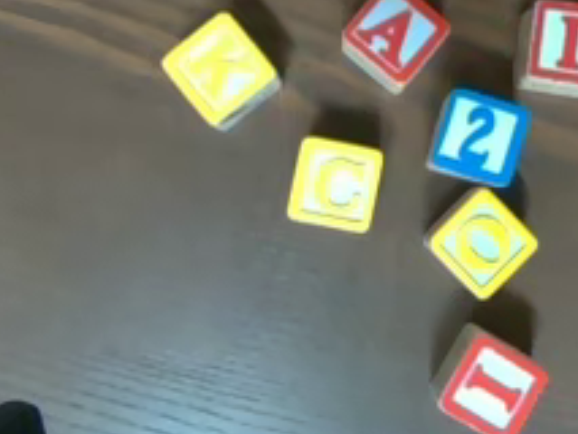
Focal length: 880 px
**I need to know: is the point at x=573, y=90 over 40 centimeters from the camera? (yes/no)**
No

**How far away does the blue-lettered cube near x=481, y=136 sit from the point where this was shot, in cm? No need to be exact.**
The depth is 31 centimeters.

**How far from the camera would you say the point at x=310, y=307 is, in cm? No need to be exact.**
34 centimeters, roughly.

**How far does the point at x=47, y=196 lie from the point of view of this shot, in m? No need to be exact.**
The depth is 0.35 meters.

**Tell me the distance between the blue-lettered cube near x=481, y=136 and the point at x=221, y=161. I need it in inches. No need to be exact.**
About 4 inches.

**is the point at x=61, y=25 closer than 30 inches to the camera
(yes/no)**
Yes

